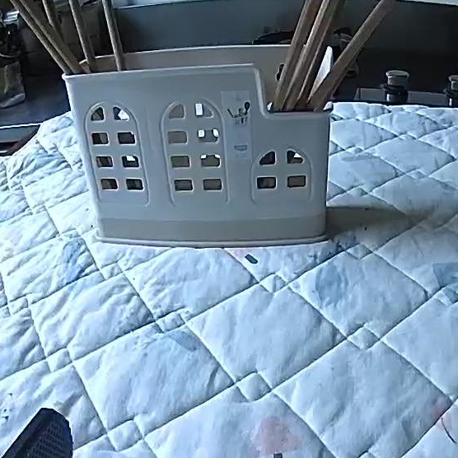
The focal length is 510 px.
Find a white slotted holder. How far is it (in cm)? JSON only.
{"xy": [184, 154], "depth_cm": 35.5}
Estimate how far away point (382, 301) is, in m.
0.338
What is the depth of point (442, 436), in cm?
24.8
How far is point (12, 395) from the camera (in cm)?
27.5
